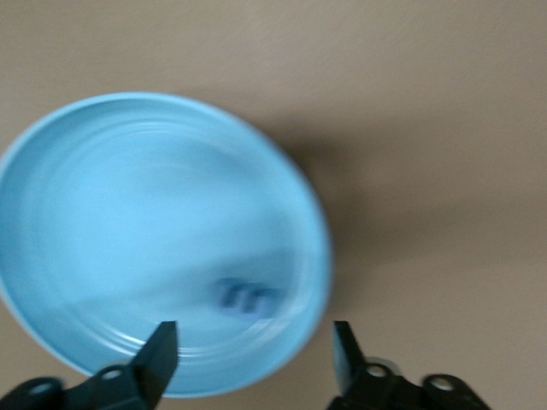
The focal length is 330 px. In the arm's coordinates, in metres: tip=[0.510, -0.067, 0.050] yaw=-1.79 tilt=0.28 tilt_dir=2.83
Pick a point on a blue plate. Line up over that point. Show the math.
Blue plate: at (150, 209)
Spot straight below the gripper: (261, 281)
Gap right in the image ≈ -0.066 m
Gap up in the image ≈ 0.047 m
Image right, in the arm's axes = (cos(yaw), sin(yaw)) = (cos(-1.79), sin(-1.79)) = (-0.217, -0.976)
Image up, in the arm's axes = (-sin(yaw), cos(yaw)) = (0.976, -0.217)
Move = gap right * image right + gap up * image up = -0.066 * (-0.217, -0.976) + 0.047 * (0.976, -0.217) = (0.060, 0.054) m
Target = tip + move = (0.510, -0.067) + (0.060, 0.054) = (0.570, -0.013) m
Distance to move = sqrt(0.060^2 + 0.054^2) = 0.081 m
Lined up to begin with (within 0.02 m)? 0.081 >= 0.02, so no
